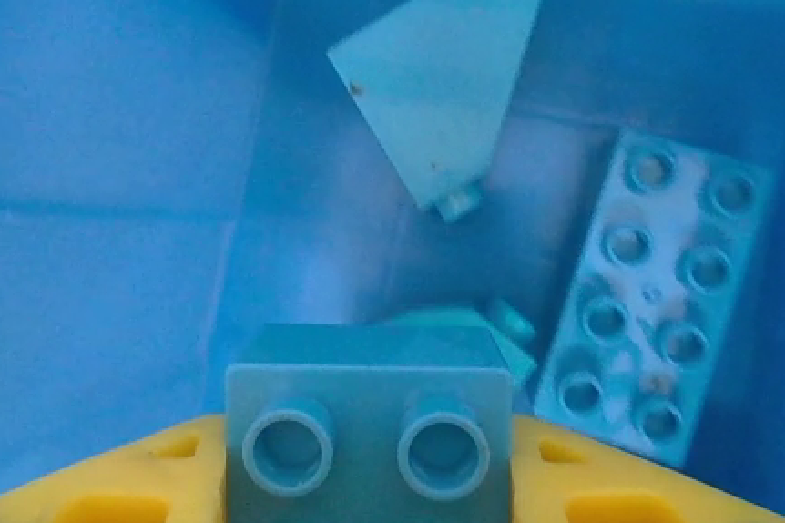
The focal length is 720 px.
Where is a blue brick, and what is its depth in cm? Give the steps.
Position in the image: (370, 430)
Edge pixels: (228, 476), (509, 476)
Size in pixels = 509 - 228 = 281 px
Real size ≈ 2.9 cm
Distance = focal length × real size / size in pixels = 720 × 2.9 / 281 = 7.4 cm
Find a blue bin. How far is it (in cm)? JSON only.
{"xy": [95, 163], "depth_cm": 11.4}
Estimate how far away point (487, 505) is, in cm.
7.0
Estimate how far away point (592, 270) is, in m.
0.15
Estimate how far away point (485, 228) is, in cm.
17.1
